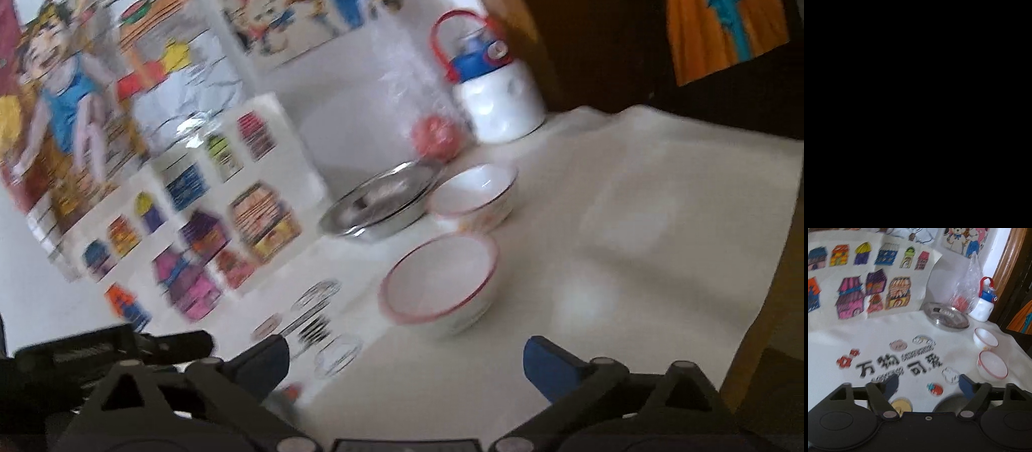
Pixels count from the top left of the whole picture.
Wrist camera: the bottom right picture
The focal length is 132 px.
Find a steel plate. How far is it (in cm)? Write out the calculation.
Location: (945, 317)
Opposite edges: (922, 308), (969, 323)
Size in the image = √((969 - 922)² + (323 - 308)²) = 49 px
Physical size ≈ 16.2 cm
Distance from the camera = focal length × physical size / size in the image = 132 × 16.2 / 49 = 43.6 cm
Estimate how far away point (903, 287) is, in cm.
35.2
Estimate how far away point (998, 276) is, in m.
0.496
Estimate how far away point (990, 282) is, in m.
0.497
